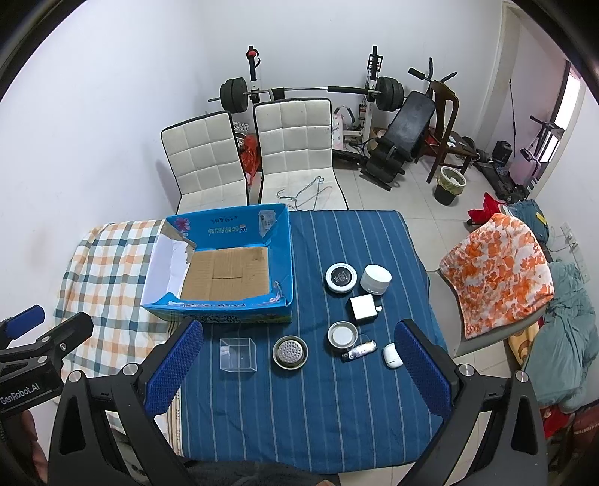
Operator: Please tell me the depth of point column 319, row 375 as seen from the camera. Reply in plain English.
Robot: The range from the camera to point column 319, row 375 is 41 centimetres.
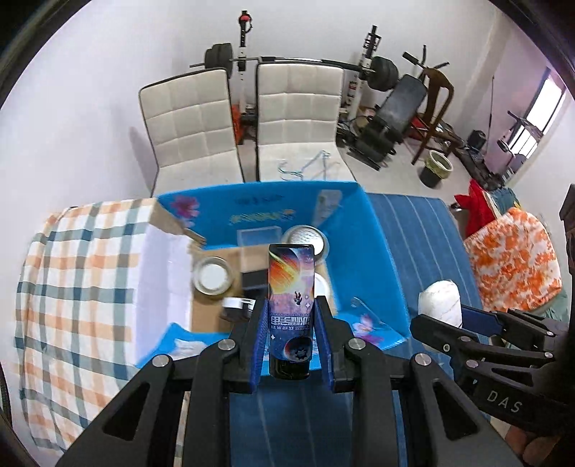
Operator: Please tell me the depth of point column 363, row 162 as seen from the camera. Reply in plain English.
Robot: The range from the camera to point column 363, row 162 is 167 centimetres.
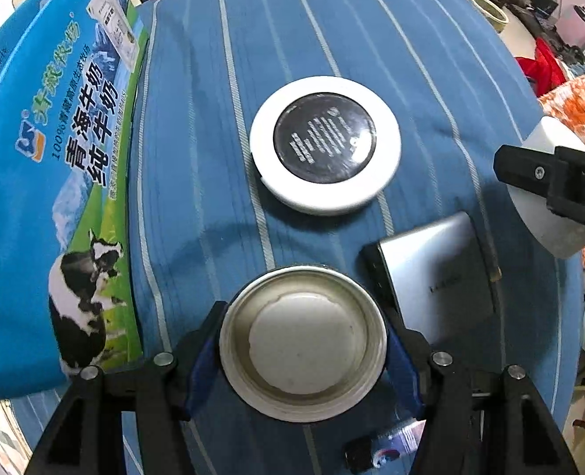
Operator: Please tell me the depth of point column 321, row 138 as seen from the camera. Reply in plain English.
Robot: The range from the camera to point column 321, row 138 is 14 centimetres.
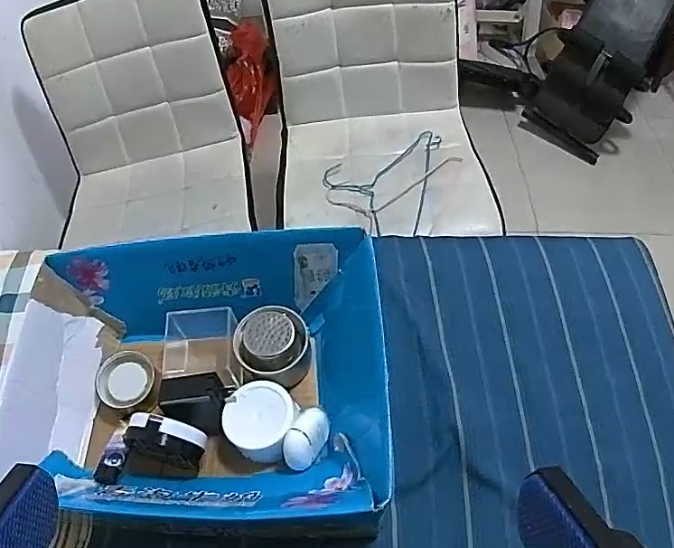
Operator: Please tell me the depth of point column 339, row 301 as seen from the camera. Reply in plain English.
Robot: The range from the camera to point column 339, row 301 is 54 centimetres.
